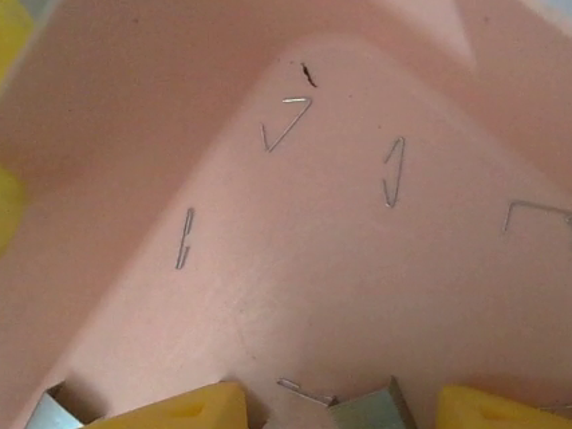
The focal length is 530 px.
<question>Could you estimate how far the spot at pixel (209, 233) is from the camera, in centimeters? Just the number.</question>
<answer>11</answer>
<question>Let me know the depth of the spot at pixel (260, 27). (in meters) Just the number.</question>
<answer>0.09</answer>
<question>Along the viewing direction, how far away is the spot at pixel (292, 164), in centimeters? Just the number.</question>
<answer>10</answer>
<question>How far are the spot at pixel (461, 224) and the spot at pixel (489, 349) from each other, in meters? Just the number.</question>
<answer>0.02</answer>
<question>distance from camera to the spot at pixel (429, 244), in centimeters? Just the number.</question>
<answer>9</answer>
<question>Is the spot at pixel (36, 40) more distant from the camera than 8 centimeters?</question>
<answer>Nope</answer>
